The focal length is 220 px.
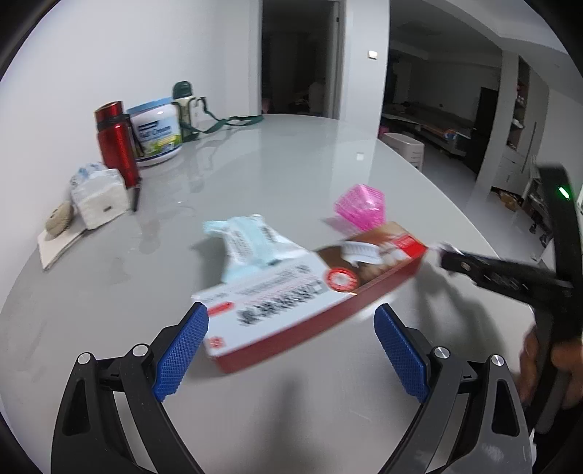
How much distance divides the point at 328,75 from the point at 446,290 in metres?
2.636

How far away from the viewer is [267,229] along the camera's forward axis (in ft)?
0.650

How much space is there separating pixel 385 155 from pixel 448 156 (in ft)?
14.517

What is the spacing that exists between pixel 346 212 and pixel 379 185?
16.3cm

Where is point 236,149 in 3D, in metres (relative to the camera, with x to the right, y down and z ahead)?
(-0.137, -0.234, 0.504)

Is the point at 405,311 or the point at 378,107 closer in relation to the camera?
the point at 405,311

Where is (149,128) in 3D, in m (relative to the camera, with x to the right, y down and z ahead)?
(-0.322, -0.263, 0.381)

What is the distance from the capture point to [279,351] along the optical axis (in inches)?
5.97

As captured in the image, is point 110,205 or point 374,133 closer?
point 110,205

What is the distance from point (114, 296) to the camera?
17.8 centimetres

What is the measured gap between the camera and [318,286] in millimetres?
159

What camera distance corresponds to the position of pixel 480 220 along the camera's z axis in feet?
5.756

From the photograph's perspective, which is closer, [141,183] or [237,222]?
[237,222]

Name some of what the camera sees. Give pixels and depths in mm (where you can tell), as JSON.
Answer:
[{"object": "pink plastic basket", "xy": [361, 208], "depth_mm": 254}, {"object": "tissue pack", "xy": [100, 199]}, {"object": "white-blue wrapper", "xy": [251, 244], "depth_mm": 185}, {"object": "strap", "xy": [214, 127], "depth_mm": 603}, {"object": "red flask", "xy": [115, 142], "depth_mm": 299}, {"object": "milk powder tub", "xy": [157, 133], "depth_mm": 400}]

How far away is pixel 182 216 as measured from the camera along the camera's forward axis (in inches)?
11.29

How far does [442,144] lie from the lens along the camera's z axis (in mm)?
3419

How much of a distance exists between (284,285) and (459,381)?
5.04 inches

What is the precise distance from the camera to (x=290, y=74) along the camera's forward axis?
3.980 metres
